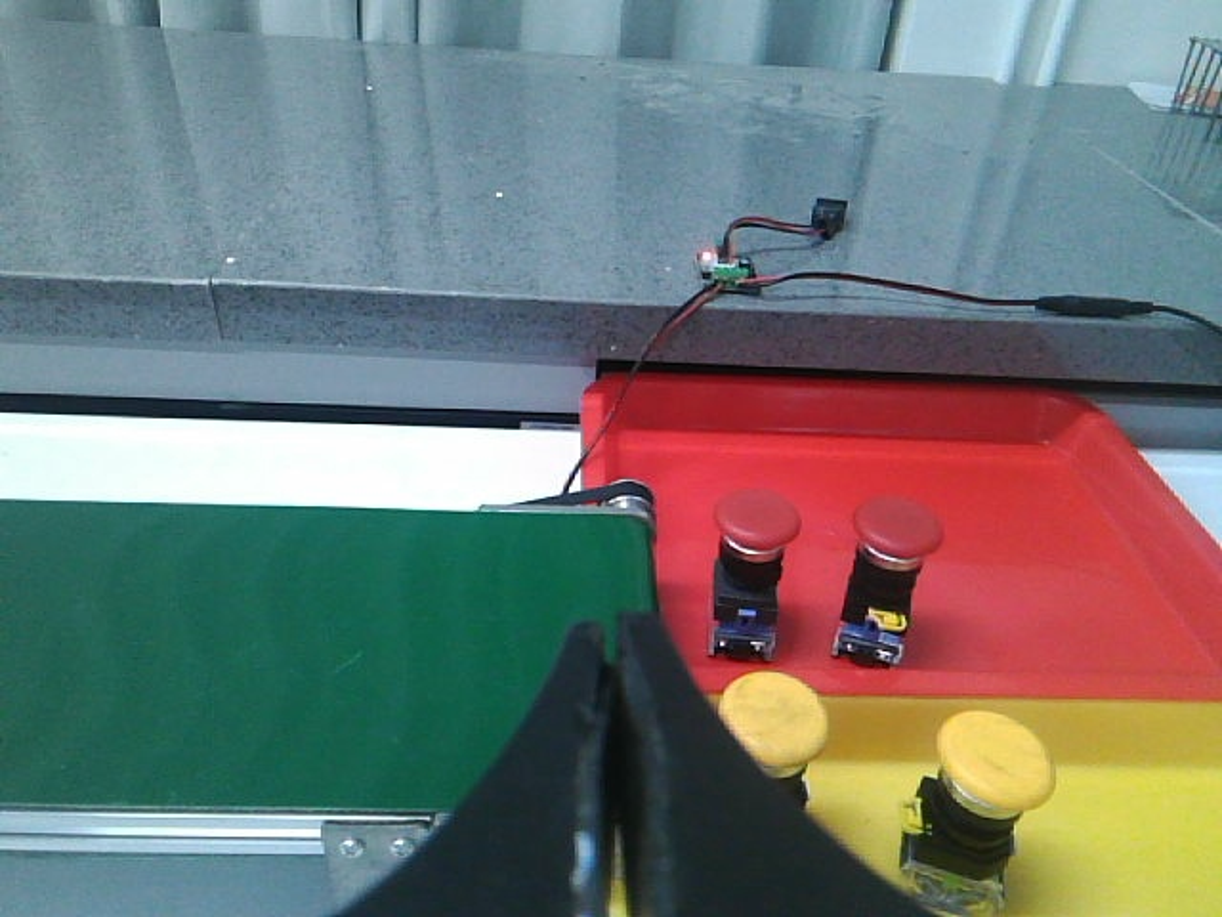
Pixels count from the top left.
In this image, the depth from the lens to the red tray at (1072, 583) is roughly 506 mm.
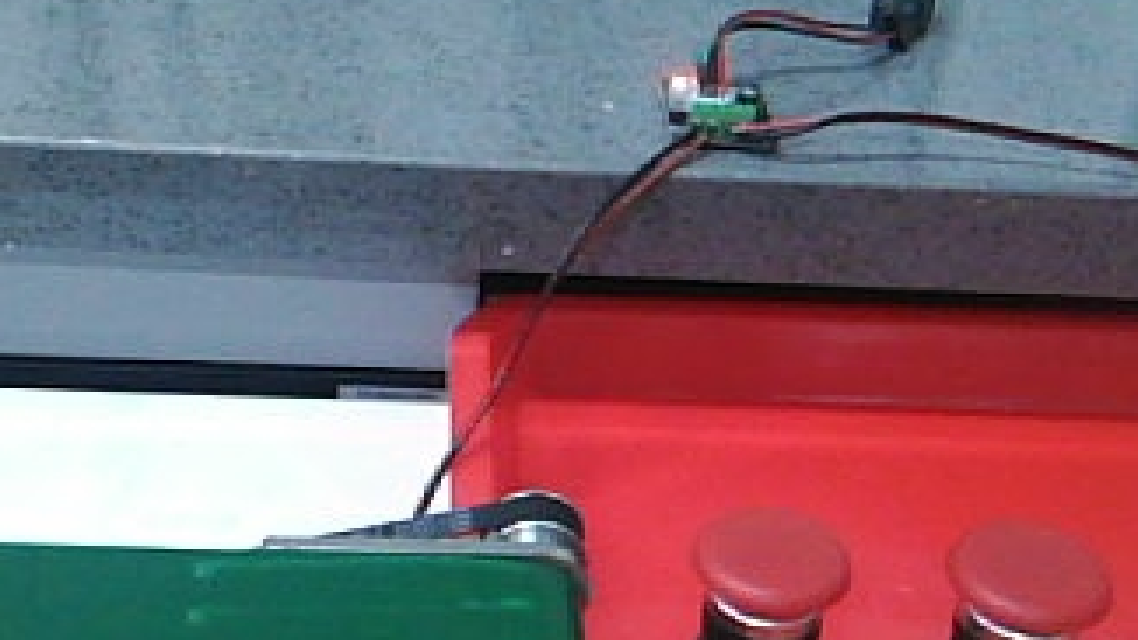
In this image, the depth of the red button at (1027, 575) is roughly 411 mm.
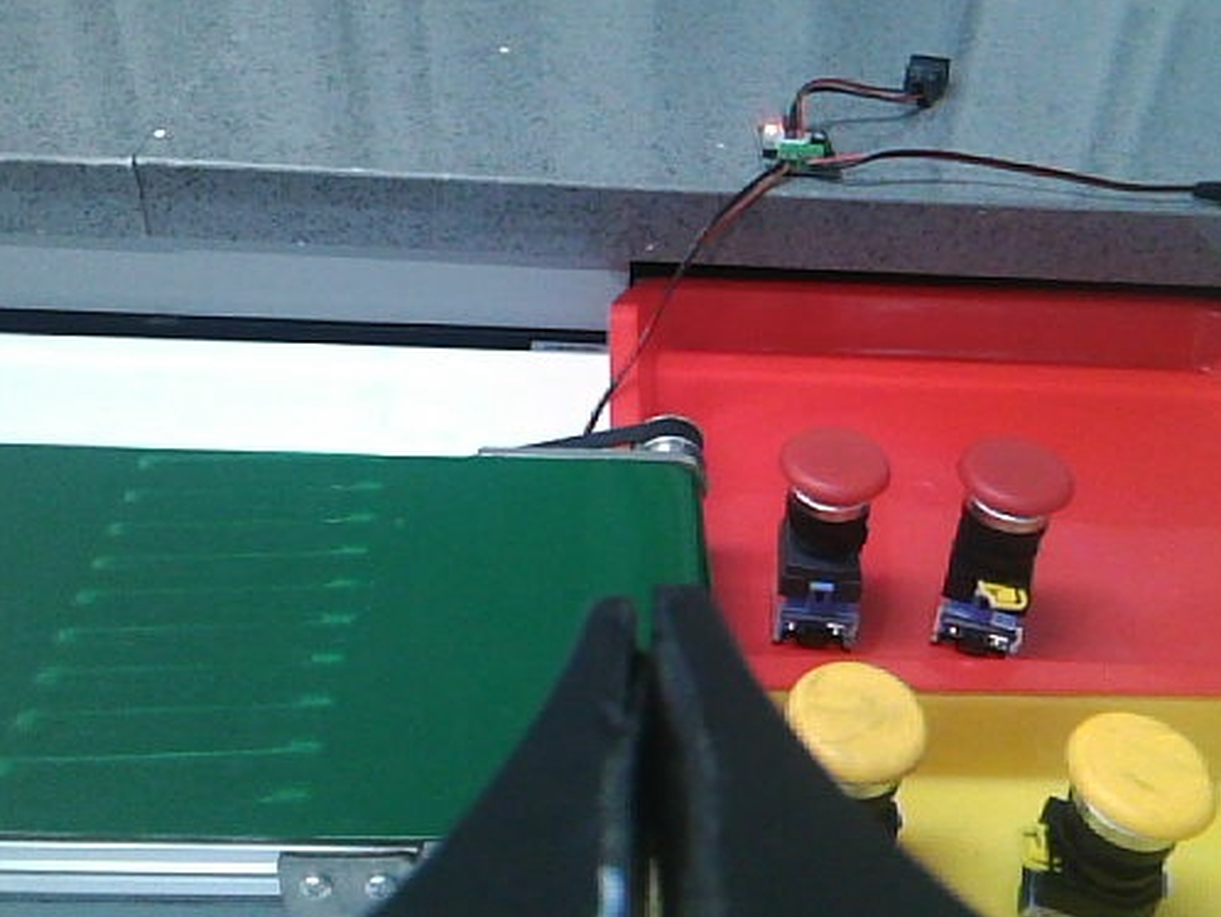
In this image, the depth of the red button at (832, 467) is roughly 410 mm.
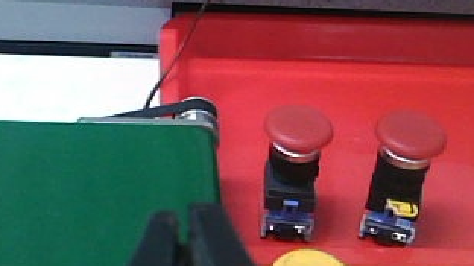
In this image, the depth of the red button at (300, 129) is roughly 411 mm.
